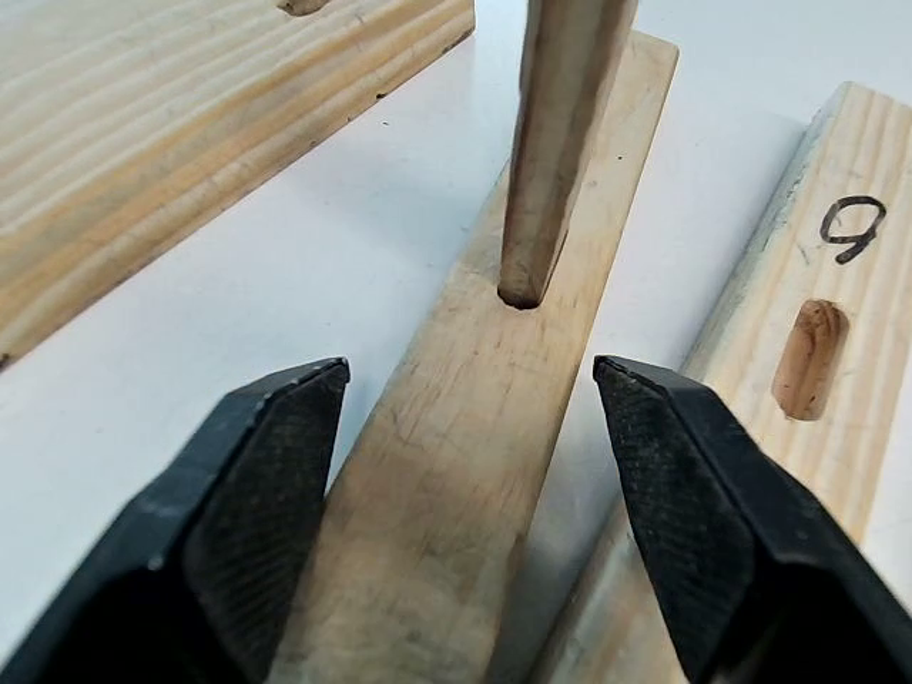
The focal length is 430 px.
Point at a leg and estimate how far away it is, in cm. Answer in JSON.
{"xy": [458, 485], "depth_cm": 8.8}
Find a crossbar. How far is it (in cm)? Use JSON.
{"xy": [565, 130], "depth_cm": 6.5}
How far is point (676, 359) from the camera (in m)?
0.12
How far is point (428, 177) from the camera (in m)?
0.15
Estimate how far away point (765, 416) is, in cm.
10.0
